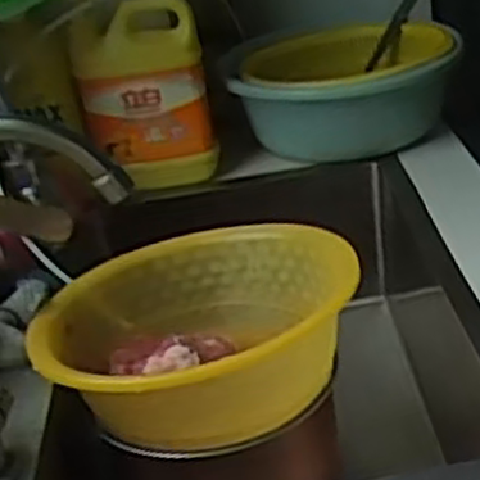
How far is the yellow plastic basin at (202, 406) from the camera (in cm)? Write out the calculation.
Opposite edges: (29, 360), (361, 269)
True size: about 31.3 cm
Size in the image = sqrt((361 - 29)^2 + (360 - 269)^2) = 344 px
Focal length: about 940 px
Distance = focal length * true size / size in the image = 940 * 31.3 / 344 = 85.5 cm
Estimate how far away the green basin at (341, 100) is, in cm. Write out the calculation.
Opposite edges: (221, 71), (464, 45)
True size: about 31.2 cm
Size in the image = sqrt((464 - 221)^2 + (71 - 45)^2) = 244 px
Distance = focal length * true size / size in the image = 940 * 31.2 / 244 = 120.2 cm
